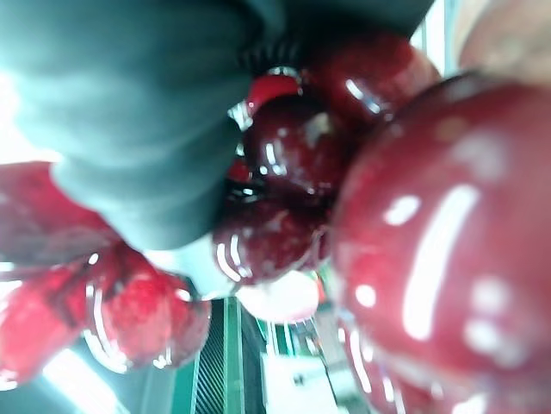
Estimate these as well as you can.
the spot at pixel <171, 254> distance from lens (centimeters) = 7.9
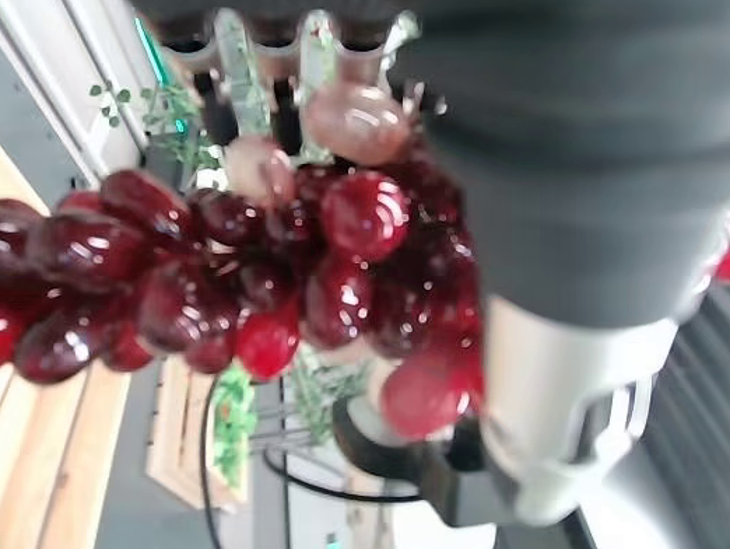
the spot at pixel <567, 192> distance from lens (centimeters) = 6.3
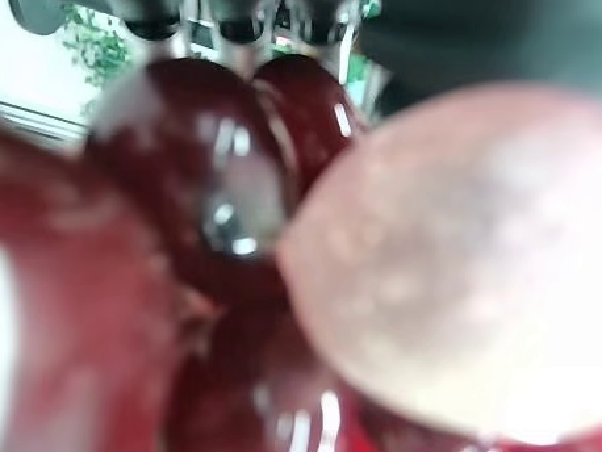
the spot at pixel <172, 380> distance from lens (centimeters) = 7.9
